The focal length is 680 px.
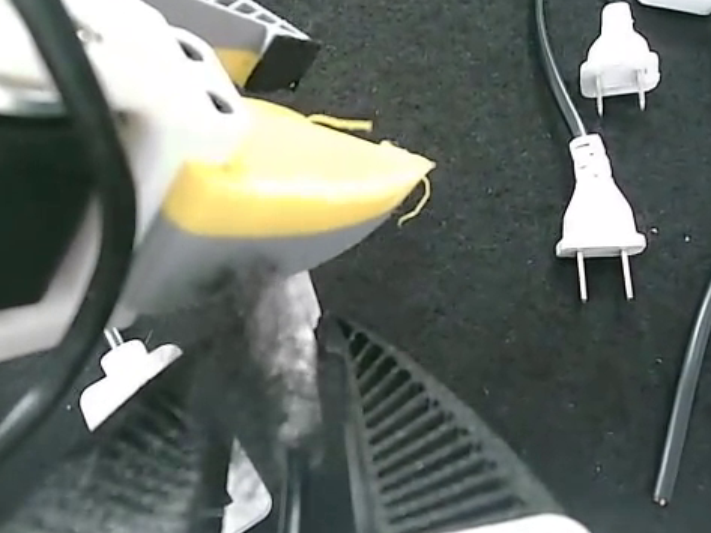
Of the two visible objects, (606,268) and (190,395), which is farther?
(606,268)

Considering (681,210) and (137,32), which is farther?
(681,210)

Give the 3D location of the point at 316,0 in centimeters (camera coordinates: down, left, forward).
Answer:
(-9.3, 1.4, 23.7)

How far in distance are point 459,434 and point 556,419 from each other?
107 millimetres

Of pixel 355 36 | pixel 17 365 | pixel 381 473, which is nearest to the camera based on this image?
pixel 381 473

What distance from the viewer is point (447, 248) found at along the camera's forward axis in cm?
21.0

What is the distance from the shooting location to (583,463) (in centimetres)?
19.1

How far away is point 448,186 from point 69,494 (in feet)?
0.52

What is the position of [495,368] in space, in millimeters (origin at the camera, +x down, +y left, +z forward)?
(29, -40, 198)

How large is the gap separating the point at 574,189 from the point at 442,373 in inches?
2.82

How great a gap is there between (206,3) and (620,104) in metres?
0.16

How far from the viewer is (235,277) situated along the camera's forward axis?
0.09 m

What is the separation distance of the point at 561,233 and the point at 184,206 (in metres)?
0.16

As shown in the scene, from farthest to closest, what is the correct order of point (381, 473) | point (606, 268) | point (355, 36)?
1. point (355, 36)
2. point (606, 268)
3. point (381, 473)

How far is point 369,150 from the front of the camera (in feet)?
0.39

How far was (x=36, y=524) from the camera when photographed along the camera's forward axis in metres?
0.08

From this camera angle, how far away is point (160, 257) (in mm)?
80

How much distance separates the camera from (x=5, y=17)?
0.06 metres

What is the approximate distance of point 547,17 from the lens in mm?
245

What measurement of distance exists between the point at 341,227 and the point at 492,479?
4.1 centimetres

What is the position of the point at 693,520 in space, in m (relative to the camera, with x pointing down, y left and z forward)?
(0.068, -0.091, 0.189)

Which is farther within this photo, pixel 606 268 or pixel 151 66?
pixel 606 268

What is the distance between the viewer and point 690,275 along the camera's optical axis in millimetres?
215
